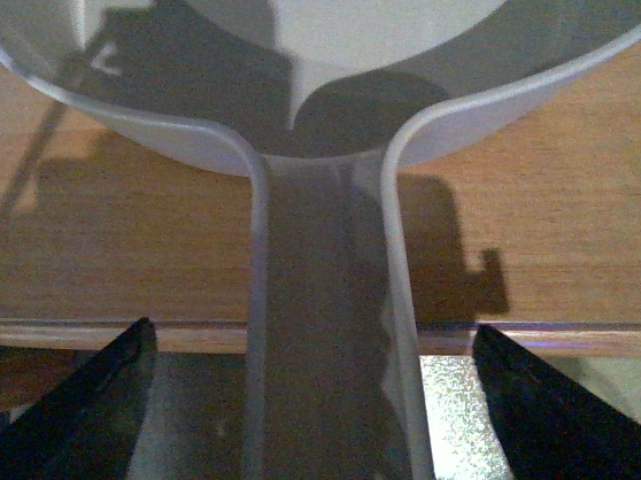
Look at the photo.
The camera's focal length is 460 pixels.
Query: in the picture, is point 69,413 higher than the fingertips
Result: no
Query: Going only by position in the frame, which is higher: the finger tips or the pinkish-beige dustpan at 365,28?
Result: the pinkish-beige dustpan at 365,28
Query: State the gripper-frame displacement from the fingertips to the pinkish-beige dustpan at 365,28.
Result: 27mm to the right, then 53mm up, then 114mm forward
